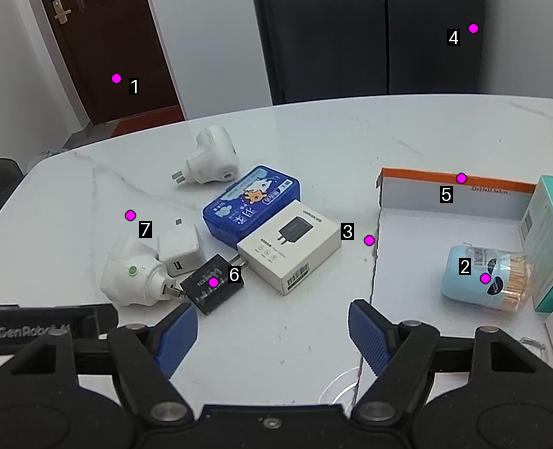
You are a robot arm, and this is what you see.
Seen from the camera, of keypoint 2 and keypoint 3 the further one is keypoint 3.
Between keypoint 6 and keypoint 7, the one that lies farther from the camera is keypoint 7.
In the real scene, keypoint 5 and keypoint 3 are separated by 0.109 m, point to point.
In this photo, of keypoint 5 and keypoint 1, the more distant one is keypoint 1.
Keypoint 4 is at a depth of 1.051 m.
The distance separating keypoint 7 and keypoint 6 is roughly 0.180 m.
